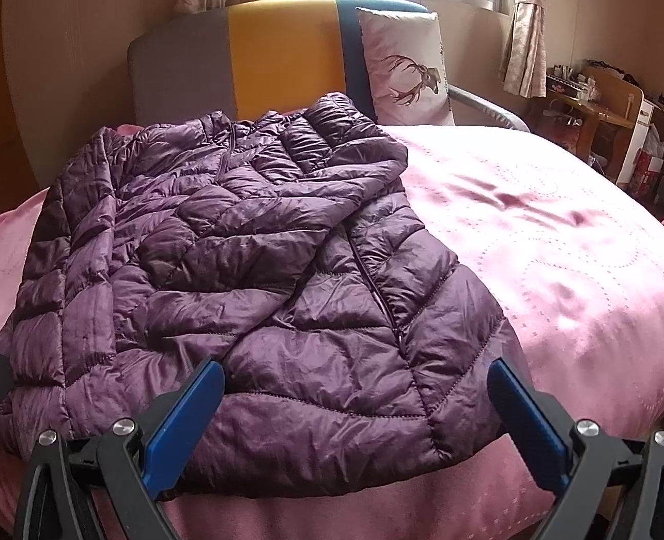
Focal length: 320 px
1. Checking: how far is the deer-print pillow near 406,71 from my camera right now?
About 91.2 cm.
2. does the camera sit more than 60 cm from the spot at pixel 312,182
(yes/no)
No.
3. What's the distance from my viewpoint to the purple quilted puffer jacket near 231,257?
About 24.7 cm.
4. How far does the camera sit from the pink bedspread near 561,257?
About 26.0 cm.
